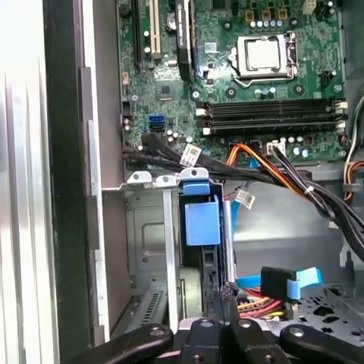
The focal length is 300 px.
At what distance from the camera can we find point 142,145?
323mm

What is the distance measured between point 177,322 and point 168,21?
29.8 cm

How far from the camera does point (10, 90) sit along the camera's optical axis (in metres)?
0.359

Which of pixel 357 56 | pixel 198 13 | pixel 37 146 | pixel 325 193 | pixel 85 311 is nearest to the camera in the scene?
pixel 85 311

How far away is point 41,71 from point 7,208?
164 millimetres

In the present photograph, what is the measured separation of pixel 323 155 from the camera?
32.2 cm

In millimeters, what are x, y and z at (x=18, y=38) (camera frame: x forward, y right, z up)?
(361, -191, 166)

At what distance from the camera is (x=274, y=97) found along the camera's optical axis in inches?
12.81

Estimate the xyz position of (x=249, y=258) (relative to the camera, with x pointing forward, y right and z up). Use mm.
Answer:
(341, 78, -88)

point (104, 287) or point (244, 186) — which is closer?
point (104, 287)

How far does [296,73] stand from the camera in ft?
1.055

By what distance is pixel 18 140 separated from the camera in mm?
357

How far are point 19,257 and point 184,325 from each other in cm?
30.2

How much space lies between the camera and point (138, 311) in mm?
281

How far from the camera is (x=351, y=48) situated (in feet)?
1.042

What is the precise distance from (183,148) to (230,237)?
15.4 centimetres
